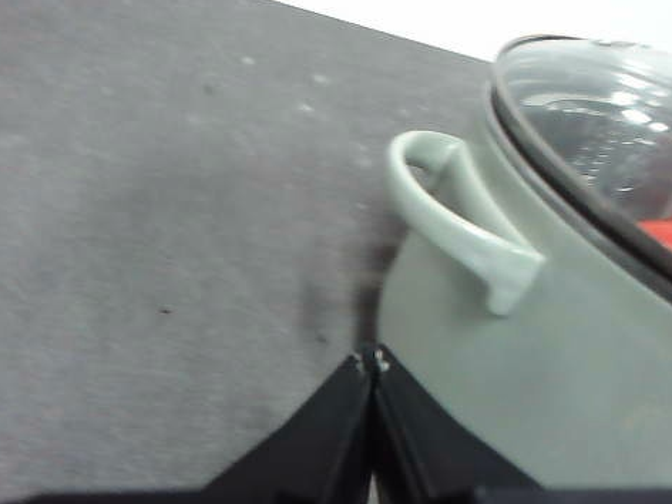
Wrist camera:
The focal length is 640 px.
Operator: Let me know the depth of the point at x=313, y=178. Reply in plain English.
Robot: In camera coordinates, the point at x=313, y=178 has a depth of 42.0 cm.
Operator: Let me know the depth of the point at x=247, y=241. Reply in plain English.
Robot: In camera coordinates, the point at x=247, y=241 has a depth of 34.8 cm.
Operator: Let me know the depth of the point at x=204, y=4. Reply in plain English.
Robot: In camera coordinates, the point at x=204, y=4 has a depth of 61.2 cm.
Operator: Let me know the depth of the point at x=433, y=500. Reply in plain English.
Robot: In camera coordinates, the point at x=433, y=500 has a depth of 7.2 cm.
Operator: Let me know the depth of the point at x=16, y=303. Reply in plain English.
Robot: In camera coordinates, the point at x=16, y=303 has a depth of 27.1 cm.
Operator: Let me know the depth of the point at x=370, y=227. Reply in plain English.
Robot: In camera coordinates, the point at x=370, y=227 has a depth of 39.5 cm.
